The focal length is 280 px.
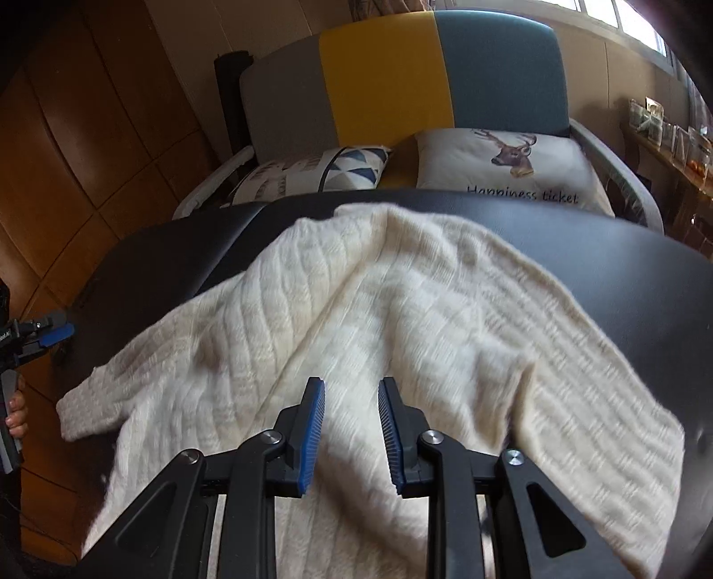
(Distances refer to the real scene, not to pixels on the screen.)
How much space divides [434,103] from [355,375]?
2.668 ft

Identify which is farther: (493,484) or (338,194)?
(338,194)

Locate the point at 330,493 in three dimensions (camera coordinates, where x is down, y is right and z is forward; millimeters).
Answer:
(113, -13, 144)

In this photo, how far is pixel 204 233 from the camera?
0.467 metres

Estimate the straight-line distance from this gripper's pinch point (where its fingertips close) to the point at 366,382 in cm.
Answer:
6.4

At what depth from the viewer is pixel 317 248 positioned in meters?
0.235

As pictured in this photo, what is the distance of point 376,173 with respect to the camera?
0.702 metres

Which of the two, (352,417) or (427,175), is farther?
(427,175)

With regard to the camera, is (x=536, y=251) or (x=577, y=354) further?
(x=536, y=251)

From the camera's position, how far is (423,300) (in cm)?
22.0

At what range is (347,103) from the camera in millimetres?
691

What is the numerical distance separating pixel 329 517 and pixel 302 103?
104.3cm

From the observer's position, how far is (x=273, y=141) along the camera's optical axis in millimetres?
878

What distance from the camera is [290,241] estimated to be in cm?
25.0

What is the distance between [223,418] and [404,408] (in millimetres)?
134

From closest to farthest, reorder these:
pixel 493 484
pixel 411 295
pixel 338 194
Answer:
pixel 493 484, pixel 411 295, pixel 338 194

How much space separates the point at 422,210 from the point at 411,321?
18.4cm

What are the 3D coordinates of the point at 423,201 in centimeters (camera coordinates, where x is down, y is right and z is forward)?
(-14.6, 9.7, 33.7)

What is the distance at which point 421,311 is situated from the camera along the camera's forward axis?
0.212 metres

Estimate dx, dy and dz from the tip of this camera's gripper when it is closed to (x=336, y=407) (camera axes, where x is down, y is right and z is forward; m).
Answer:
(0.026, -0.010, 0.042)

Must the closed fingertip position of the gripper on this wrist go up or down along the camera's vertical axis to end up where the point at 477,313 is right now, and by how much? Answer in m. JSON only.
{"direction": "up", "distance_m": 0.034}

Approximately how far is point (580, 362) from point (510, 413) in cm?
8.6

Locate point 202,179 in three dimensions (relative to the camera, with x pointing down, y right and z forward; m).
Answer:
(-0.749, -0.839, 1.268)

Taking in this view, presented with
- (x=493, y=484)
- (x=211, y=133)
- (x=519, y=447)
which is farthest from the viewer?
(x=211, y=133)

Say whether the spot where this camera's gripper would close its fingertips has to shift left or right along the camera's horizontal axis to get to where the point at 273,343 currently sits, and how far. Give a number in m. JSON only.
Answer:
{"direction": "left", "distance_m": 0.057}

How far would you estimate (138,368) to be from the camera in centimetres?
24.6

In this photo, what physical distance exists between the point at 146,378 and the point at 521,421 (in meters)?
0.339
